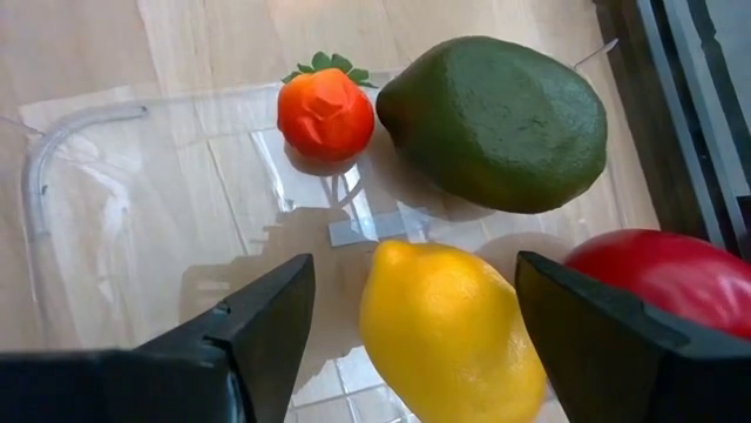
Q: Is the gripper going to be short of the avocado seen at <491, 112> even after moving 4 centimetres in the direction it points? Reply YES or NO.
A: NO.
Q: Compute the lateral displacement of the red tomato seen at <687, 276> from the center of the fingertips. Use centimetres.
A: Right: 7 centimetres.
Q: What translation, sideways and vertical only, points the jaws at the avocado seen at <491, 112>? Use centimetres.
A: Right: 2 centimetres / up: 4 centimetres.
Q: Say the depth of the red tomato seen at <687, 276>. Use centimetres.
A: About 10 centimetres.
